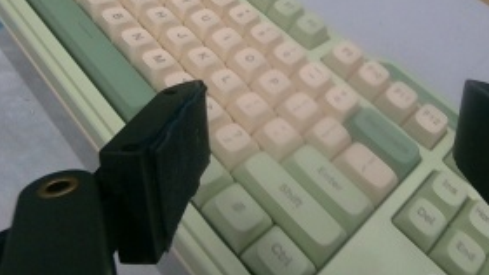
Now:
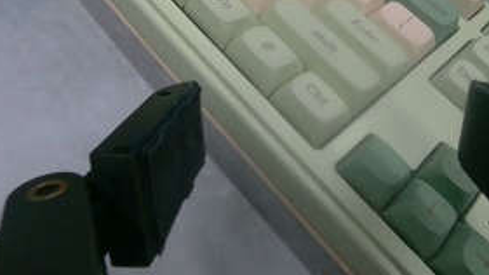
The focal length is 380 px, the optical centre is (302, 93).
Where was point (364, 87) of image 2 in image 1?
[326, 243]
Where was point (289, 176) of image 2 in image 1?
out of view
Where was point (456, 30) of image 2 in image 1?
[419, 162]
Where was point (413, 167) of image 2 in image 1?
out of view
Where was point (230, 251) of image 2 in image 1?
out of view
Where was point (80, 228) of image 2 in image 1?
on the gripper
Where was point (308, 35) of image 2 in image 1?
[276, 191]
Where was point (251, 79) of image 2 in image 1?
[223, 238]
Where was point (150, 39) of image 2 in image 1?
hidden
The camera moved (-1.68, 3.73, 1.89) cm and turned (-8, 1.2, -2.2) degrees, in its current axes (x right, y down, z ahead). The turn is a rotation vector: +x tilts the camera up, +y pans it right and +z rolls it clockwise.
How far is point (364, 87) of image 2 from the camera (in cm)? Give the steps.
Match in image 1: (326, 243)
Lens distortion: small
Without the rotation = (326, 243) rotated by (8, -1.2, 2.2) degrees = (313, 185)
Disparity in y = 185 - 87 = 98 px
Pixels from centre = 185 - 93 = 92 px
Depth = (focal length * move down - pixels from centre * move ahead) / disparity = (380 * 3.73 - 92 * 1.89) / 98 = (1417.4 - 173.88) / 98 = 1243.52 / 98 = 12.7 cm
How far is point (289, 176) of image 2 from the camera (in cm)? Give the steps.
Match in image 1: out of view, so can't triangulate
Estimated depth ~ 11.6 cm
